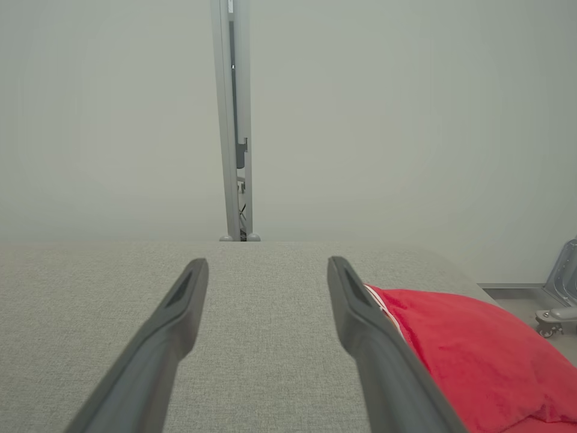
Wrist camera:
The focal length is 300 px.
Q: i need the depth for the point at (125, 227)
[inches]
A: About 30.5 in.
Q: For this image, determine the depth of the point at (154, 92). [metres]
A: About 0.666 m.
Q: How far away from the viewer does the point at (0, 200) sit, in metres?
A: About 0.710 m.
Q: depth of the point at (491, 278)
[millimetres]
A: About 935 mm.
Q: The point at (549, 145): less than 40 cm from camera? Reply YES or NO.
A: NO.
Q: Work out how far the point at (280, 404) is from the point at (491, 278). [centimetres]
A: About 93.5 cm.
